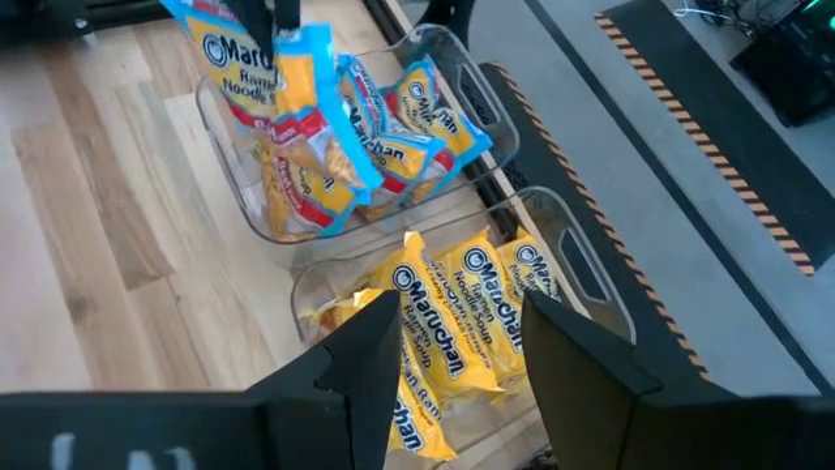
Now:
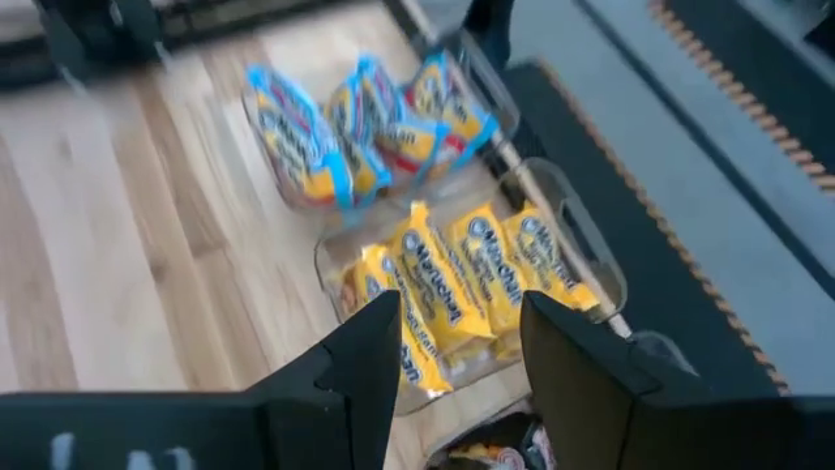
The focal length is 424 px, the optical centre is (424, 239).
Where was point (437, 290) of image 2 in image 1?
[435, 335]
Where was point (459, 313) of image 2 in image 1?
[462, 364]
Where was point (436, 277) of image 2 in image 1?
[433, 320]
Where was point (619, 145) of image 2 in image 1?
[571, 155]
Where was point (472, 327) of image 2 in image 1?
[477, 379]
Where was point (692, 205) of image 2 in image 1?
[636, 217]
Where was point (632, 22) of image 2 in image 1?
[583, 35]
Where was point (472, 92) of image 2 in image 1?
[462, 104]
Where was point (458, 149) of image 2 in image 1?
[446, 167]
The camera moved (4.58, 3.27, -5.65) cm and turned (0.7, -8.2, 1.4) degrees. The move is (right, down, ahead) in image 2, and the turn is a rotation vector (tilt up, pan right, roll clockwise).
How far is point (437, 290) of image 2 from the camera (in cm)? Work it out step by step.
In image 1: (435, 335)
Lens distortion: small
Without the rotation = (435, 335) rotated by (-0.7, 8.2, -1.4) degrees = (499, 341)
Shift in x = 499 - 437 = 62 px
Pixels from centre = 499 - 424 = 75 px
Depth = (focal length * move right - pixels from centre * move ahead) / shift = (424 * 4.58 - 75 * (-5.65)) / 62 = (1941.92 - (-423.75)) / 62 = 2365.67 / 62 = 38.2 cm
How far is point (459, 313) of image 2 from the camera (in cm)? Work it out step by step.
In image 1: (462, 364)
Lens distortion: small
Without the rotation = (462, 364) rotated by (-0.7, 8.2, -1.4) degrees = (528, 371)
Shift in x = 528 - 459 = 69 px
Pixels from centre = 528 - 424 = 104 px
Depth = (focal length * move right - pixels from centre * move ahead) / shift = (424 * 4.58 - 104 * (-5.65)) / 69 = (1941.92 - (-587.6)) / 69 = 2529.52 / 69 = 36.7 cm
